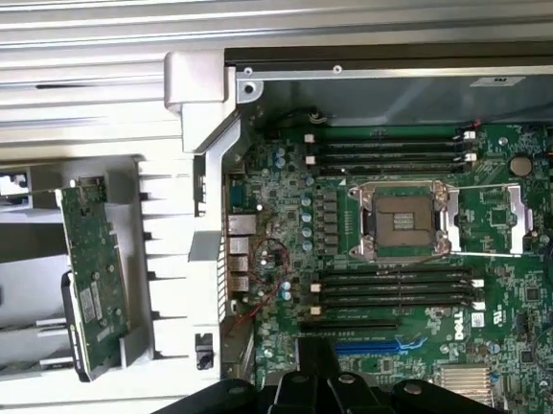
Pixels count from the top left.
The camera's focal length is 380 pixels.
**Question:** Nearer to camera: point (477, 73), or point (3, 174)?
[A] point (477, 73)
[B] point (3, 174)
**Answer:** [A] point (477, 73)

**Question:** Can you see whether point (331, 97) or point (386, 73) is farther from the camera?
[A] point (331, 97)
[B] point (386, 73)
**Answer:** [A] point (331, 97)

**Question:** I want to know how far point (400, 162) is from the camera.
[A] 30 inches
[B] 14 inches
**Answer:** [B] 14 inches

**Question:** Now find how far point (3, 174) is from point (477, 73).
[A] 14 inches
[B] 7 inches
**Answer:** [A] 14 inches

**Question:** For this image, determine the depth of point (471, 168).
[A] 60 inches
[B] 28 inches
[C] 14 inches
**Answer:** [C] 14 inches

